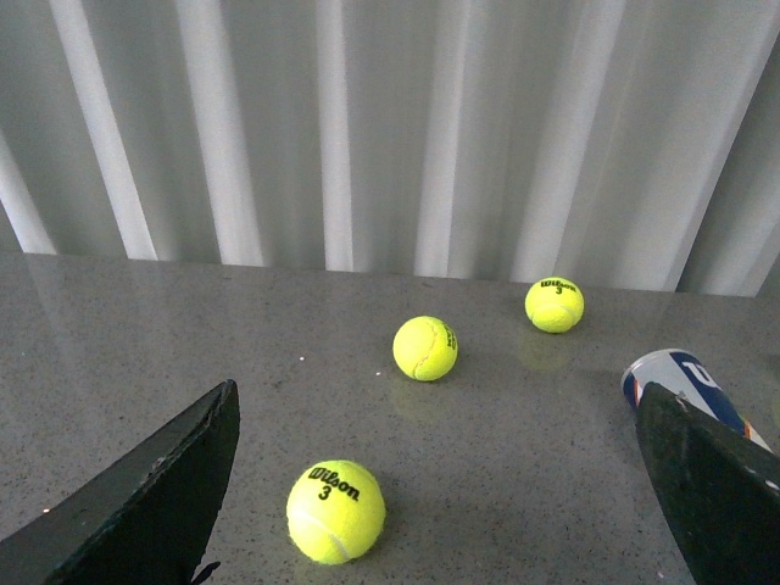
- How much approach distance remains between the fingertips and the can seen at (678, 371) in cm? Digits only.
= 24.3
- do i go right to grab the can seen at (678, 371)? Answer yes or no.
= Yes.
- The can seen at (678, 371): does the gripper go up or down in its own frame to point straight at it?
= down
